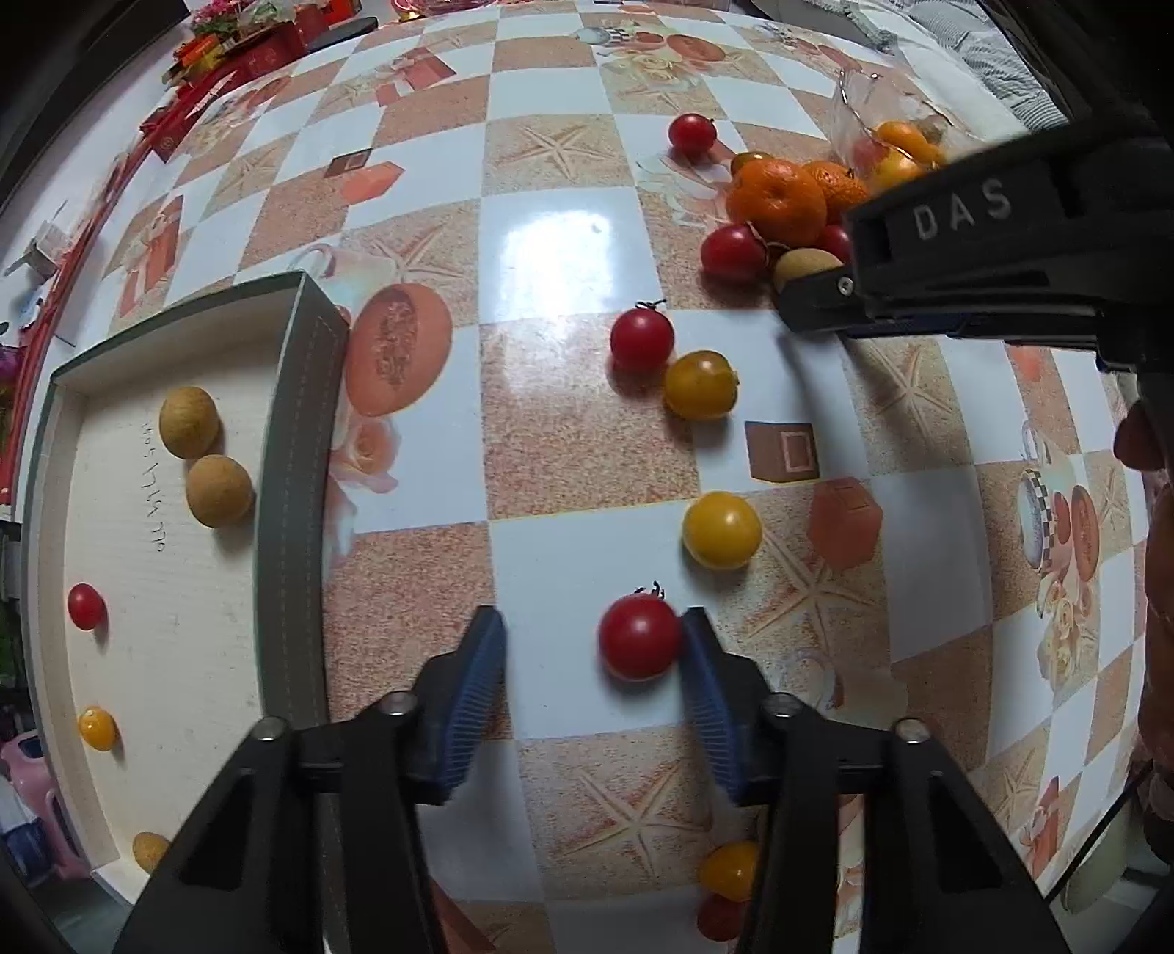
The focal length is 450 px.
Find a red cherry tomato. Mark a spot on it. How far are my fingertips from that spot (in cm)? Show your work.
Where the fingertips would meet: pixel (590, 618), depth ≈ 13.1 cm
Red cherry tomato: pixel (637, 627), depth ≈ 11.0 cm
Ahead = object depth − fingertip depth = 11.0 − 13.1 = -2.1 cm
Right of the fingertips ≈ 1.2 cm
Down from the fingertips ≈ -0.3 cm
Distance = √(ahead² + right² + down²) = √((-2.1)² + 1.2² + (-0.3)²) = 2.4 cm
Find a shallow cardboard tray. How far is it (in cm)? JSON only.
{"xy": [213, 607], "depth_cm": 11.5}
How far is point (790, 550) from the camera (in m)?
0.13
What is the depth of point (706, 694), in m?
0.09
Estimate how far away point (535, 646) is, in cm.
12.2
